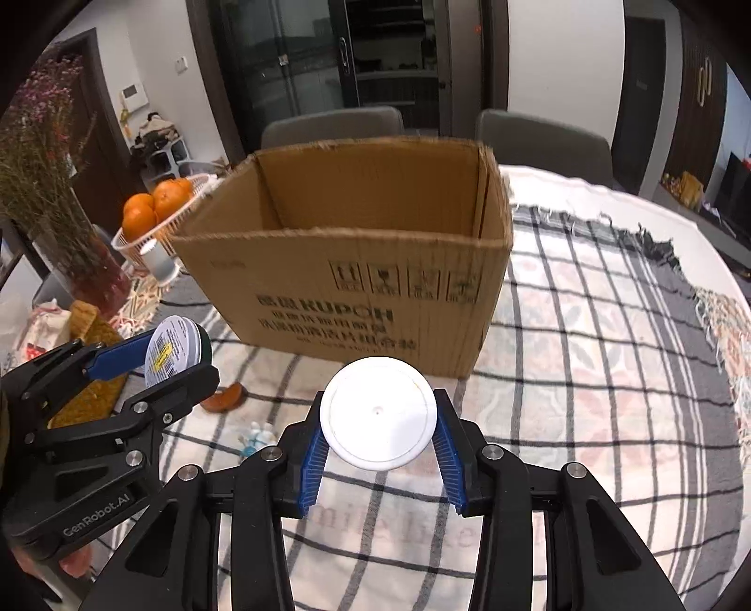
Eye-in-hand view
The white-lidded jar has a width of 1.5 inches.
